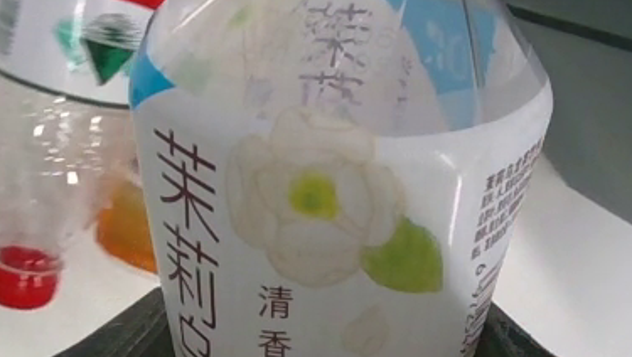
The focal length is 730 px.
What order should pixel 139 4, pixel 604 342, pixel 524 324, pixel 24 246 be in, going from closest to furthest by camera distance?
pixel 139 4, pixel 24 246, pixel 524 324, pixel 604 342

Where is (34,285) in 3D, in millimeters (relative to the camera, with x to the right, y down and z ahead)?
(-122, 47, 321)

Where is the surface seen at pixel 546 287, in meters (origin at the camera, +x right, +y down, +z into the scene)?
(0.197, 0.093, 0.610)

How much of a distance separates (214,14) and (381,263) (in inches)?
1.49

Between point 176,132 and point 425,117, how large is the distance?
31 millimetres

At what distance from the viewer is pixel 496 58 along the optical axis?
9.5cm

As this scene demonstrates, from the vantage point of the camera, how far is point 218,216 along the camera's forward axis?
0.093 m

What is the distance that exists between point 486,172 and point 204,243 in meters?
0.038

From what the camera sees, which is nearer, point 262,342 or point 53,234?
point 262,342

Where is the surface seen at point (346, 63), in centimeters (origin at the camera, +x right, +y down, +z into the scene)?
(0.4, -1.4, 8.8)

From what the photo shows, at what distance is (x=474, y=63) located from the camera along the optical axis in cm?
9.2

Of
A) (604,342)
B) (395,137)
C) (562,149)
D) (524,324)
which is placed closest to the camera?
(395,137)

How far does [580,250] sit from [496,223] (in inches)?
22.01

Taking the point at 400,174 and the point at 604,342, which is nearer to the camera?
the point at 400,174

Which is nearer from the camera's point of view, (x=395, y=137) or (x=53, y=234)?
(x=395, y=137)

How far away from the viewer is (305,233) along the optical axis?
9.0 centimetres

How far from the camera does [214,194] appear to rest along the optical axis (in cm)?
9.2

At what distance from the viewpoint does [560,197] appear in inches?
22.54

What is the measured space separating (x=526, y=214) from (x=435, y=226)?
0.489 meters

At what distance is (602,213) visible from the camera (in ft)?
2.009

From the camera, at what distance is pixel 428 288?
0.097 m

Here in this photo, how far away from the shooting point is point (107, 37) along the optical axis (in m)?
0.281

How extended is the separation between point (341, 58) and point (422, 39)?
10 mm
